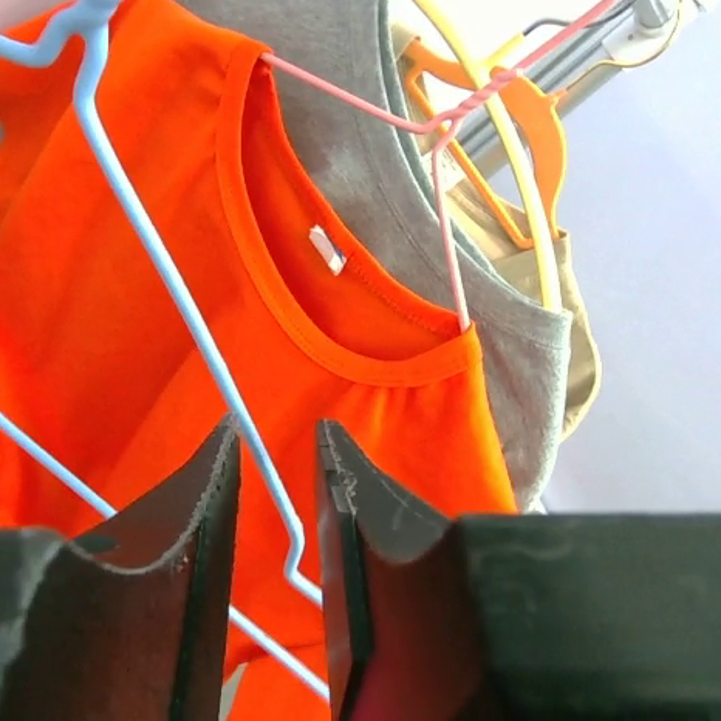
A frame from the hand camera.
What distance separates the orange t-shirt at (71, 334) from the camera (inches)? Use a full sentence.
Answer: The camera depth at the orange t-shirt is 17 inches.
